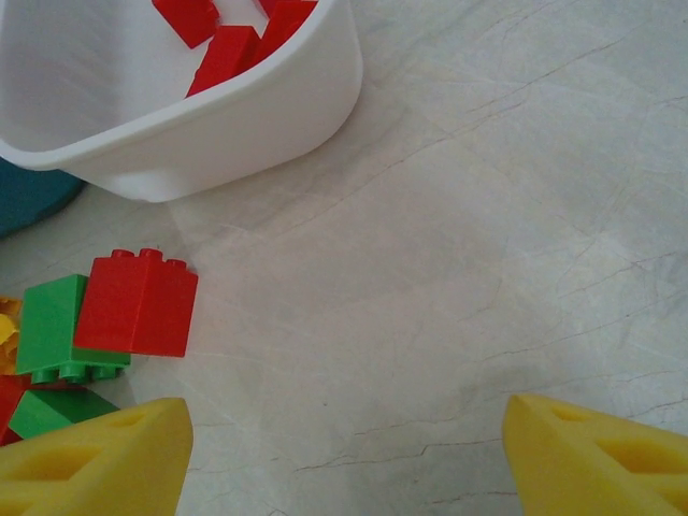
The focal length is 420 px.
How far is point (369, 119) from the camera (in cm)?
19.2
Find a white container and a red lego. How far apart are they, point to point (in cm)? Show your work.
White container: at (97, 72), depth ≈ 23.6 cm
Red lego: at (137, 306), depth ≈ 16.5 cm
Difference across the image ≈ 13.6 cm
Depth difference = 23.6 - 16.5 = 7.1 cm
Distance = sqrt(difference across the image^2 + depth difference^2) = sqrt(13.6^2 + 7.1^2) = 15.3 cm
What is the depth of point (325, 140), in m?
0.189
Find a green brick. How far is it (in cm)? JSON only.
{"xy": [48, 355], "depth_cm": 17.4}
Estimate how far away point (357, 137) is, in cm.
19.2
